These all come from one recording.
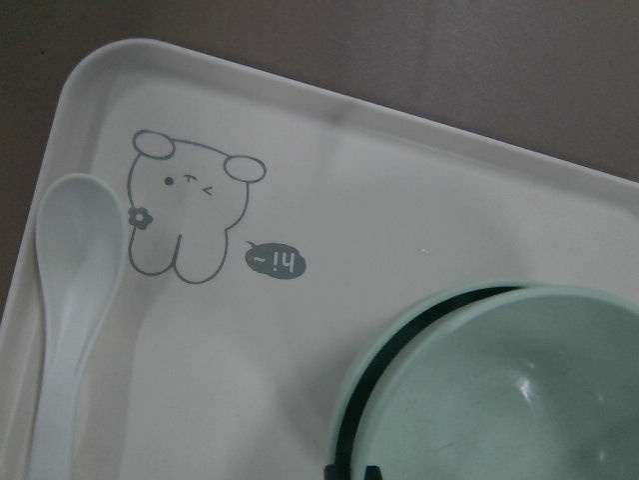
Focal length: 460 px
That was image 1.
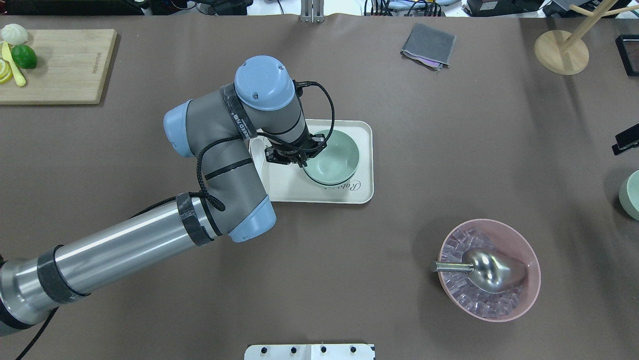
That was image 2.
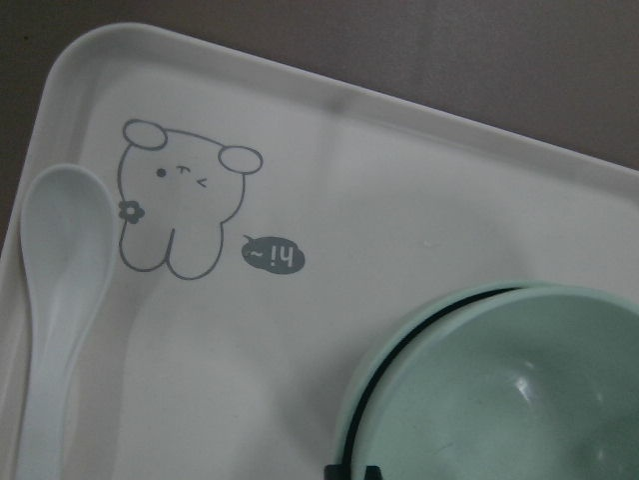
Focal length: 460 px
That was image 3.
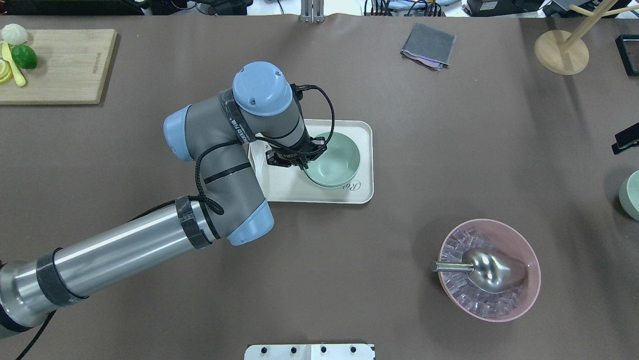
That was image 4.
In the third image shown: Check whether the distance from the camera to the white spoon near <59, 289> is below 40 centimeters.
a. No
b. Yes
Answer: b. Yes
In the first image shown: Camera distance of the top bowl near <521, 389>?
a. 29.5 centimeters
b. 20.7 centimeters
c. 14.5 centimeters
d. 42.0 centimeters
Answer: b. 20.7 centimeters
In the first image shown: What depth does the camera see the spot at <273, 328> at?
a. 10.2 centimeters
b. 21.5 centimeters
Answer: b. 21.5 centimeters
